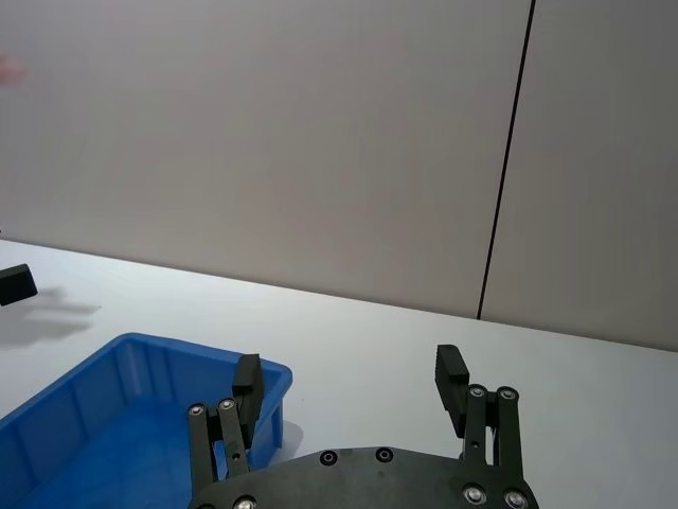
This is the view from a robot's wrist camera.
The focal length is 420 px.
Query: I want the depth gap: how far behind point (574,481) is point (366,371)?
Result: Relative to point (574,481), point (366,371) is further back by 12.4 centimeters.
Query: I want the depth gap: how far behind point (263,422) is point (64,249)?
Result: Relative to point (263,422), point (64,249) is further back by 48.2 centimeters.
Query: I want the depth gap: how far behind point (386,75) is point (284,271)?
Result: Relative to point (386,75), point (284,271) is further back by 15.2 centimeters.
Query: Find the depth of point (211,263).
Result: The distance between the lens and point (211,263) is 68.7 centimeters.
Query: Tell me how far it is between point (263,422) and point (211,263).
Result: A string stretched from point (263,422) to point (211,263) would measure 43.3 centimeters.
